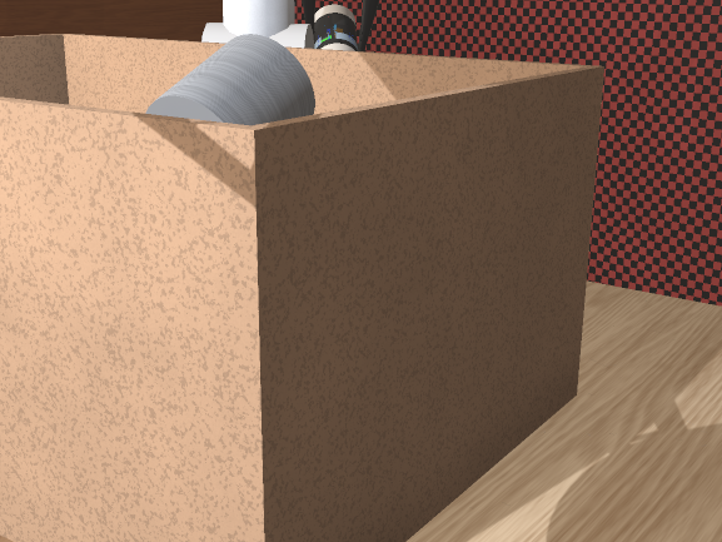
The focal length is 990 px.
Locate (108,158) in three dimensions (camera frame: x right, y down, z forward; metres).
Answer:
(-0.076, -0.034, 0.303)

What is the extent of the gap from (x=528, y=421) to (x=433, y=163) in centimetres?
17.1

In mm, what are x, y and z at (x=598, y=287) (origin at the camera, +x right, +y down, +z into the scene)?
(172, 12, 718)

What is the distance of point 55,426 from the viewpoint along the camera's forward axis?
0.350 meters

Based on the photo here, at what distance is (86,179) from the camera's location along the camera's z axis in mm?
310

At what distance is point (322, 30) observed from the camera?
3.657 ft

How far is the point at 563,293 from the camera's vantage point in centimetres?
48.2

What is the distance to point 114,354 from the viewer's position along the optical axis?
0.323 metres

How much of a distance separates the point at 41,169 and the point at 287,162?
9.0 centimetres

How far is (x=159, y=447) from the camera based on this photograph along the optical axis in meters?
0.321

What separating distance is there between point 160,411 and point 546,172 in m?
0.209

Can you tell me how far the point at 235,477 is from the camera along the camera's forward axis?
0.304 m

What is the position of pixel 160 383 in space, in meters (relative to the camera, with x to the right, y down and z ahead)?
(-0.063, 0.036, 0.313)

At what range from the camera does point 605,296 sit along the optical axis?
2.289 ft

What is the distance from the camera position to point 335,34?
3.620 feet
